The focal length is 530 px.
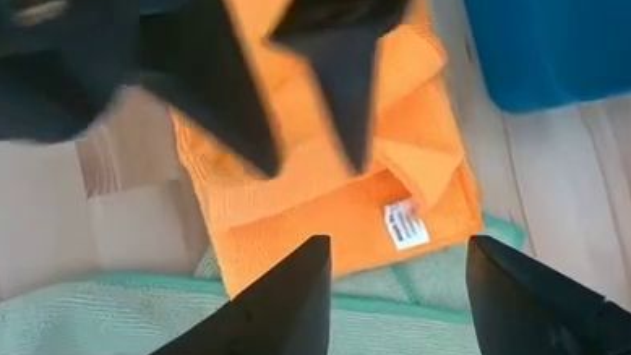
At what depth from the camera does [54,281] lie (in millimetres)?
250

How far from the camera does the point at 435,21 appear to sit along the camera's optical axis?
30.3cm

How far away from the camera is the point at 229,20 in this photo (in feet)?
0.557

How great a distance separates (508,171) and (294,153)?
13.1 cm

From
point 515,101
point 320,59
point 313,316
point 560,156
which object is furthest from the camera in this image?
point 560,156

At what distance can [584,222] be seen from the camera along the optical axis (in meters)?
0.306

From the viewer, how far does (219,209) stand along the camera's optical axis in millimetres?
247

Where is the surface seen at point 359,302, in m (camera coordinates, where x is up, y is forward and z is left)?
(-0.063, 0.268, -0.023)

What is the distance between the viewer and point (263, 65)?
0.892 feet

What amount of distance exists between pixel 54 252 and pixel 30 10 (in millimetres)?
213

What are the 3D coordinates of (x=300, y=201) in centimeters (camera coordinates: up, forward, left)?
(-1.1, 25.2, 0.6)

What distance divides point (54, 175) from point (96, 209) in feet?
0.082

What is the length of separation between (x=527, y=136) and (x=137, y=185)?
0.220 meters

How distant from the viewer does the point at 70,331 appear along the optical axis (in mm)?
235

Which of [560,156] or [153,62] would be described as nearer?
[153,62]

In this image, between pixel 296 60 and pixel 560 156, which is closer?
pixel 296 60

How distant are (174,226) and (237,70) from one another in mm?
116

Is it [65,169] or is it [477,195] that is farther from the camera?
[477,195]

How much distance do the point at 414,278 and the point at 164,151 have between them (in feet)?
0.472

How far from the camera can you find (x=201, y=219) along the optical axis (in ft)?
0.869

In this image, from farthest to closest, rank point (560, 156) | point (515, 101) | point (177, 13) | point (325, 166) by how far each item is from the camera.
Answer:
point (560, 156) > point (515, 101) > point (325, 166) > point (177, 13)

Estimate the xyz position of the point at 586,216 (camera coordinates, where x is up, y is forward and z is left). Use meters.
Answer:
(-0.024, 0.307, -0.165)

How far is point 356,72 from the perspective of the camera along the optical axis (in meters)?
0.137
